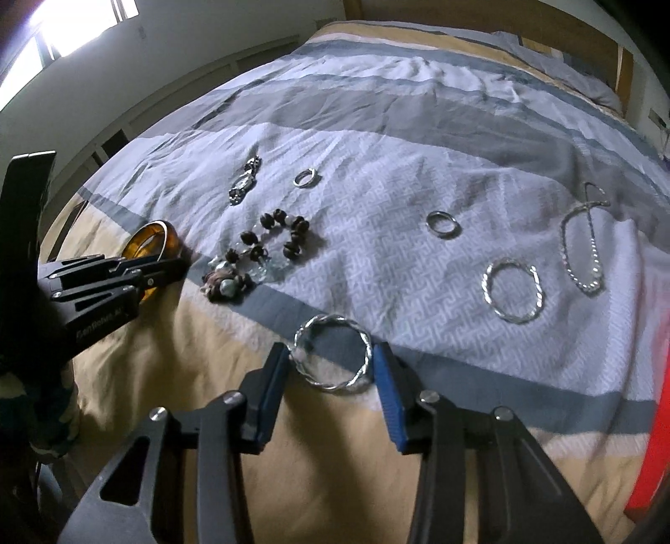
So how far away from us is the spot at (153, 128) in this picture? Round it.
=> approximately 46 cm
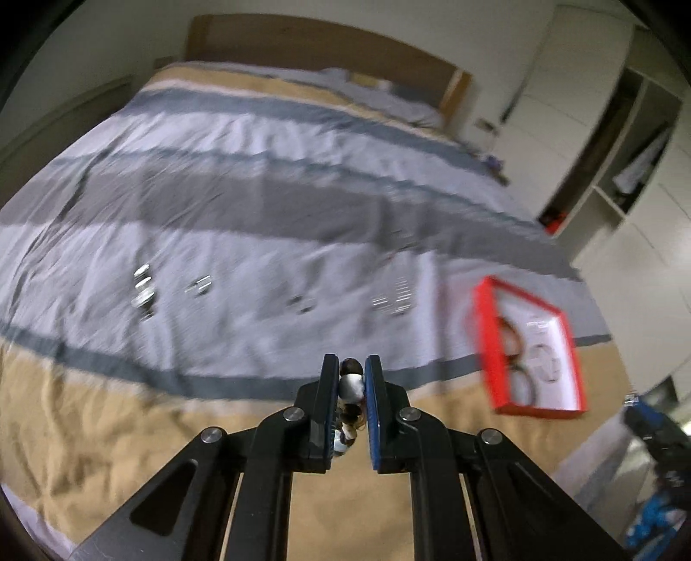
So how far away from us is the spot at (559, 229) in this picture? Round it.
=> approximately 129 cm
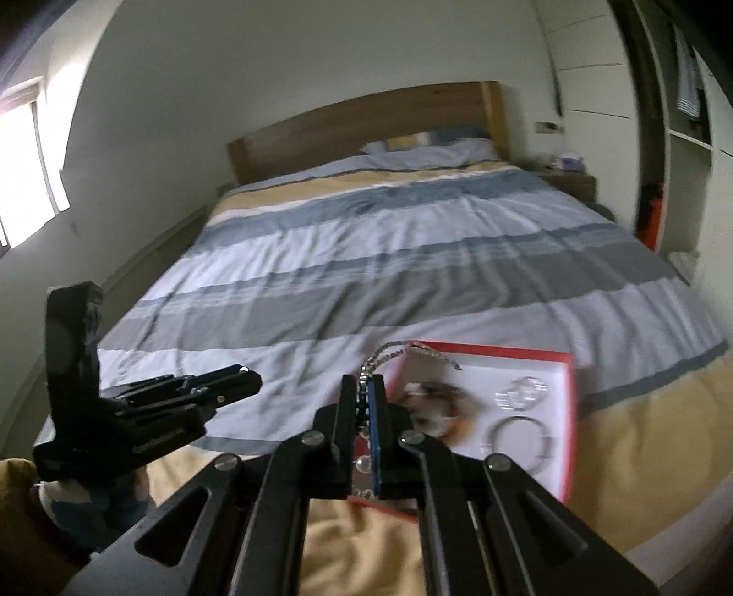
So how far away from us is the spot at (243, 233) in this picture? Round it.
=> approximately 111 cm
